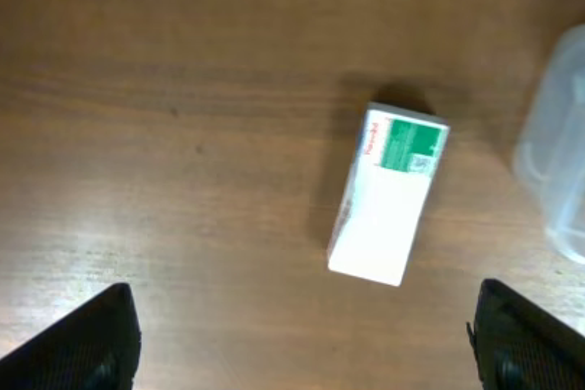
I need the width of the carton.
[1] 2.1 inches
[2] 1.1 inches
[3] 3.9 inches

1

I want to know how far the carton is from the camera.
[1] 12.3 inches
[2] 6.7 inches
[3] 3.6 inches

1

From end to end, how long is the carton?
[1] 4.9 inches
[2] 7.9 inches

1

